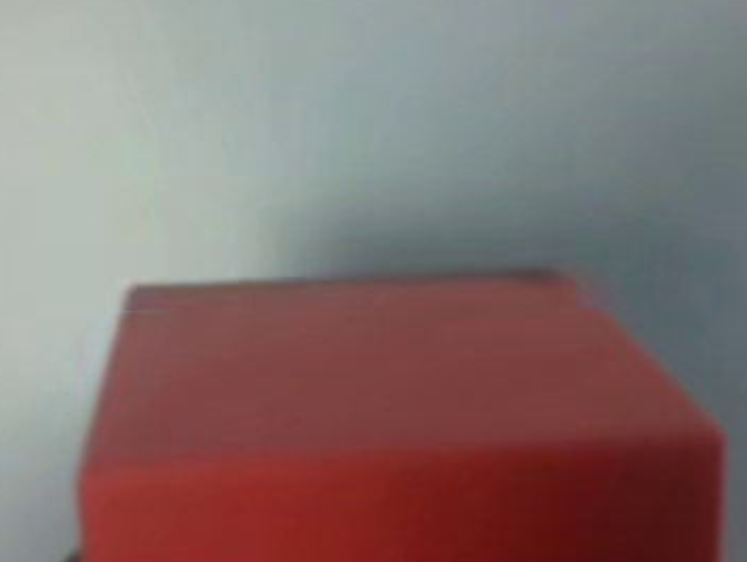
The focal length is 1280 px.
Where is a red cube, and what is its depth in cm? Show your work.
Location: (395, 541)
Opposite edges: (83, 529), (718, 529)
Size in pixels = 718 − 83 = 635 px
True size ≈ 4.8 cm
Distance from the camera = focal length × true size / size in pixels = 1280 × 4.8 / 635 = 9.7 cm
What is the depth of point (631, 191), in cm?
17.6
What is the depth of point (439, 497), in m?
0.096
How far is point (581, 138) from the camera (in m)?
0.174
